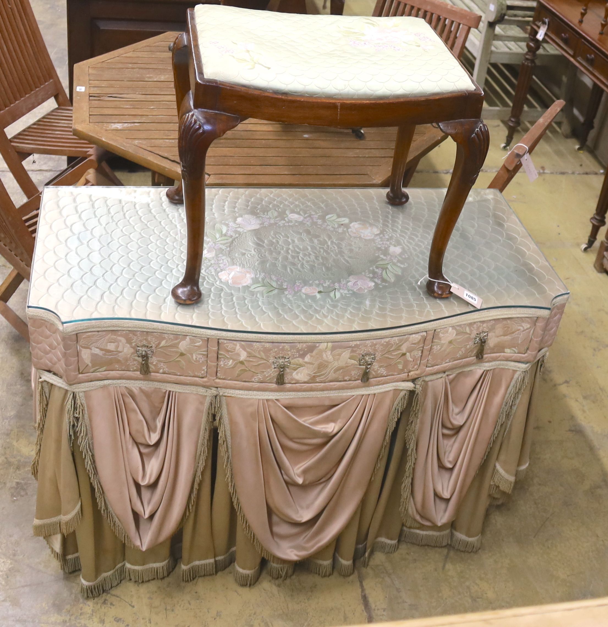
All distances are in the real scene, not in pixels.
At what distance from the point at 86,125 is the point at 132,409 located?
120 centimetres

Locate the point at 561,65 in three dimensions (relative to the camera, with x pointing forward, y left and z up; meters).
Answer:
(4.30, -1.57, 1.51)

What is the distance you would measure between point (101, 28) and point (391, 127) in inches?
59.0

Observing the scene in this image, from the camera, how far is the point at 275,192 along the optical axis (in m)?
2.11

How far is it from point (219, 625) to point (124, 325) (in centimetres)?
88

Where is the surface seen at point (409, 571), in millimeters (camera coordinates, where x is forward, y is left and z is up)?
(2053, -307, -753)

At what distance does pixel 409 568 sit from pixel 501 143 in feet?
9.06

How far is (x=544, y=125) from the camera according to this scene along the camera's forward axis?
1.86m

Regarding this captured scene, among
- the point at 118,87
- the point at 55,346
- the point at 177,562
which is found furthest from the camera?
the point at 118,87

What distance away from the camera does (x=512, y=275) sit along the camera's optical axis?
1.90 metres

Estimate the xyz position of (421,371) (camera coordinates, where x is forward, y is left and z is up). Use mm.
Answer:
(1767, -296, -147)

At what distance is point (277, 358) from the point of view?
164 cm

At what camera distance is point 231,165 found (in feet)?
7.72

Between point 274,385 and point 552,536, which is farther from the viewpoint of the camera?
point 552,536

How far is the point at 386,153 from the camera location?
2514mm

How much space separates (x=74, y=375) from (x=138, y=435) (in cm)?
22

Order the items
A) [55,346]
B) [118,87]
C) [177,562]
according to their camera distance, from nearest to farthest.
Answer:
[55,346]
[177,562]
[118,87]

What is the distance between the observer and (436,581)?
2033 mm

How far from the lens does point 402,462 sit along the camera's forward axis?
1.90m

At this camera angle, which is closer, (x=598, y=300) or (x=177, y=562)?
(x=177, y=562)

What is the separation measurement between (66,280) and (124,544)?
73cm

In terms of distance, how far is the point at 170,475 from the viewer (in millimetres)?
1722

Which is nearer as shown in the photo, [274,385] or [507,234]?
[274,385]
